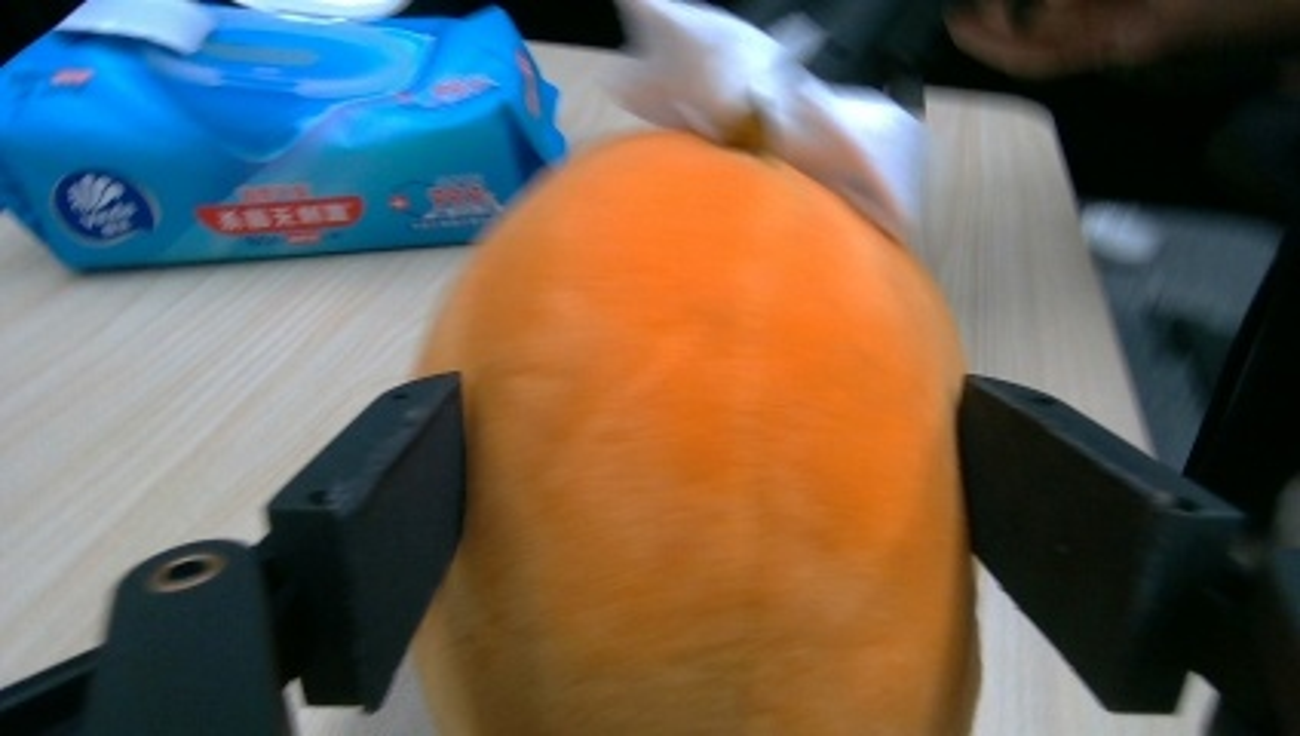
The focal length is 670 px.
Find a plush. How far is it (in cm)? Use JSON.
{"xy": [709, 584], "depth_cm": 7.3}
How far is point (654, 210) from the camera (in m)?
0.091
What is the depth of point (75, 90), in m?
0.236
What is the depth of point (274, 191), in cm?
25.1
